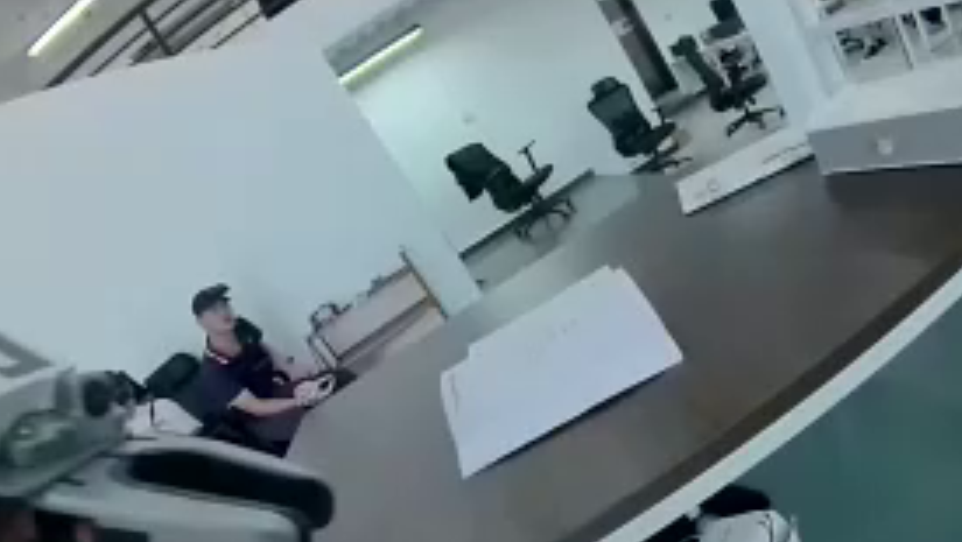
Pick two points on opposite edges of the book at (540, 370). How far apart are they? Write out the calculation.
Real size ≈ 26.3 cm
Endpoints: (448, 421), (654, 308)
Size in pixels = √((654 − 448)² + (421 − 308)²) = 235 px
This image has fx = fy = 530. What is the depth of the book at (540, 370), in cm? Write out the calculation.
Depth = focal length × real size / size in pixels = 530 × 26.3 / 235 = 59.3 cm
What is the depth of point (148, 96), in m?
2.531
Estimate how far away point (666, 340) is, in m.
0.525
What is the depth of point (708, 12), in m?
5.314
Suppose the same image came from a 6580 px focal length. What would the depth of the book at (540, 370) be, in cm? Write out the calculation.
Depth = focal length × real size / size in pixels = 6580 × 26.3 / 235 = 736.4 cm
